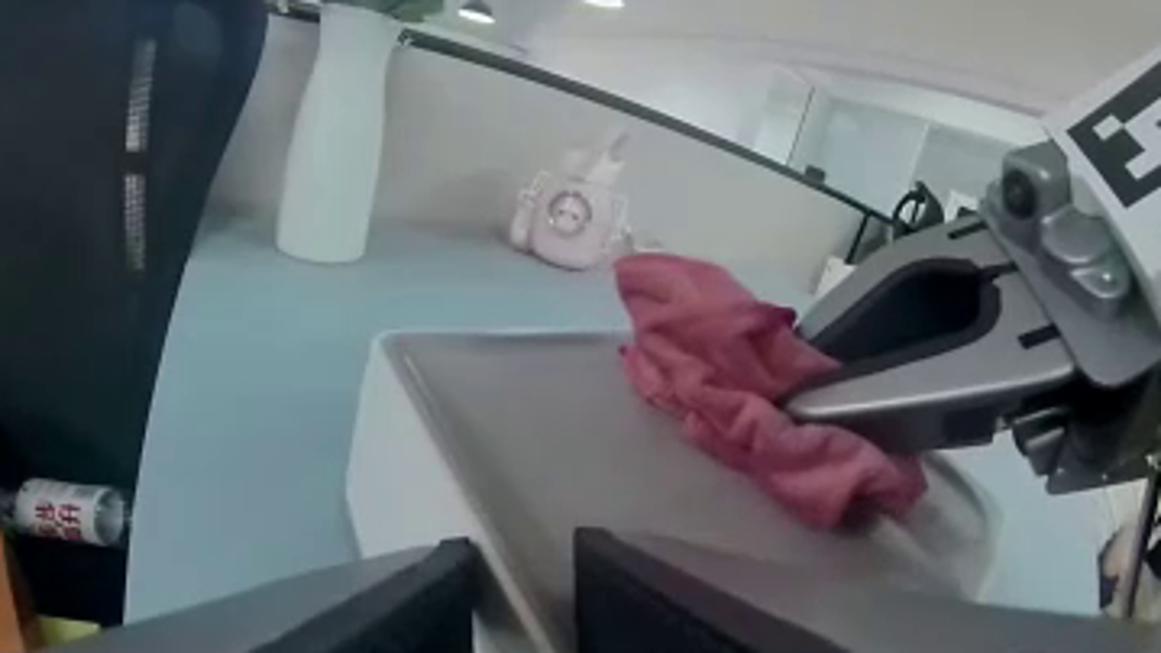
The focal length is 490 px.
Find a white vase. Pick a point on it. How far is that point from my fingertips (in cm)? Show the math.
Where the fingertips would meet: pixel (548, 509), depth ≈ 11.0 cm
White vase: pixel (331, 163), depth ≈ 43.1 cm
Ahead = object depth - fingertip depth = 43.1 - 11.0 = 32.1 cm
Right of the fingertips ≈ -17.8 cm
Down from the fingertips ≈ -16.8 cm
Distance = √(ahead² + right² + down²) = √(32.1² + (-17.8)² + (-16.8)²) = 40.4 cm
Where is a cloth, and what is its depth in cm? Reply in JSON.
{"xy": [713, 353], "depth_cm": 16.9}
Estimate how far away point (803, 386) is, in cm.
16.0
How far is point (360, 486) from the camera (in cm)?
16.6
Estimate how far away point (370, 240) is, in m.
0.55
